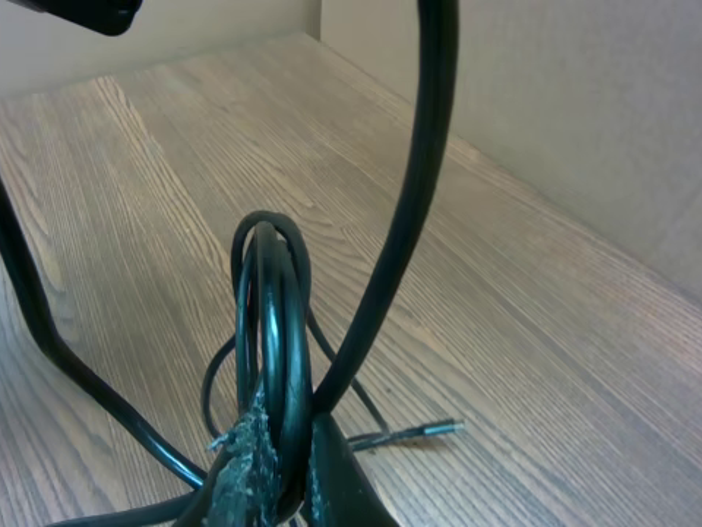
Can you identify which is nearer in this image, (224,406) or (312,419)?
(312,419)

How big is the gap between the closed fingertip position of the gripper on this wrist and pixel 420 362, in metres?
0.342

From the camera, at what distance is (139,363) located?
1.306 ft

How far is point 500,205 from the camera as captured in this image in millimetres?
585

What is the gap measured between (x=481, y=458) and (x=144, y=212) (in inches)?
16.93

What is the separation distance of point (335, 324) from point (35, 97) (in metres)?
0.636

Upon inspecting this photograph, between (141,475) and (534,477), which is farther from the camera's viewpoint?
(534,477)

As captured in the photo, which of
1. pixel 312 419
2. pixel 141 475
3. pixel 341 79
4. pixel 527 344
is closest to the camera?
pixel 312 419

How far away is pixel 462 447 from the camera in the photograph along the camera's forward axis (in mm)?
375

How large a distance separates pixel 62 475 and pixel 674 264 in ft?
1.929

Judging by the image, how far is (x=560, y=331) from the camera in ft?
1.514

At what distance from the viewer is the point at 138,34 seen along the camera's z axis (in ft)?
2.516

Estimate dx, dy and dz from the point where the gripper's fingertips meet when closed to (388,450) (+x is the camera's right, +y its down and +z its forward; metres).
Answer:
(0.038, 0.108, 0.274)

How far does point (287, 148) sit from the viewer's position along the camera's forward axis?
2.118ft

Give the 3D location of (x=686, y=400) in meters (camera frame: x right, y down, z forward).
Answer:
(0.277, 0.114, 0.422)

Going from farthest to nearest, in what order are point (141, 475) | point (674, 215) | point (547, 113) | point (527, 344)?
1. point (547, 113)
2. point (674, 215)
3. point (527, 344)
4. point (141, 475)

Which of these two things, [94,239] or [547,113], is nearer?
[94,239]

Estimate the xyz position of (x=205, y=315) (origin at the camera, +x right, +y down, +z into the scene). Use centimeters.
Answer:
(-13.9, 4.9, 44.0)

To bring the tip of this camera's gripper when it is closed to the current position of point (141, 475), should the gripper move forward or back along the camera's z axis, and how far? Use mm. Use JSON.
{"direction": "forward", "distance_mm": 242}

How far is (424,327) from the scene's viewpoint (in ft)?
1.483

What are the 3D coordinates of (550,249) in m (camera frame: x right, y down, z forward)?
(0.214, -0.015, 0.537)

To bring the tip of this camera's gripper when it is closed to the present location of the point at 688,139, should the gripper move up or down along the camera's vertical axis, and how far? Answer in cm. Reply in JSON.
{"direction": "up", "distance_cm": 14.7}

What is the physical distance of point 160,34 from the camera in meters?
0.801

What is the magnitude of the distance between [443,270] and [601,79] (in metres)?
0.251

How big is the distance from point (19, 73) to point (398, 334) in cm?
71.5

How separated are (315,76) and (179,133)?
0.270m

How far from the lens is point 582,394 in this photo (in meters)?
0.416
